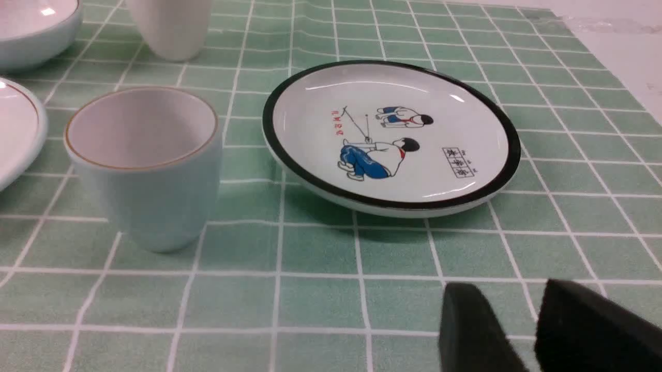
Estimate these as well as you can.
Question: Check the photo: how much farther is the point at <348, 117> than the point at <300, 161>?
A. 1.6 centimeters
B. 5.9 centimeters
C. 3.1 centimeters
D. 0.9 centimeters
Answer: B. 5.9 centimeters

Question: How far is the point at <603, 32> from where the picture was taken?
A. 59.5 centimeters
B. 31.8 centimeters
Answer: A. 59.5 centimeters

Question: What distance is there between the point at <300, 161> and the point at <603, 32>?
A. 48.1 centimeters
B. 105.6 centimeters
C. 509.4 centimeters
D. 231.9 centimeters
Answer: A. 48.1 centimeters

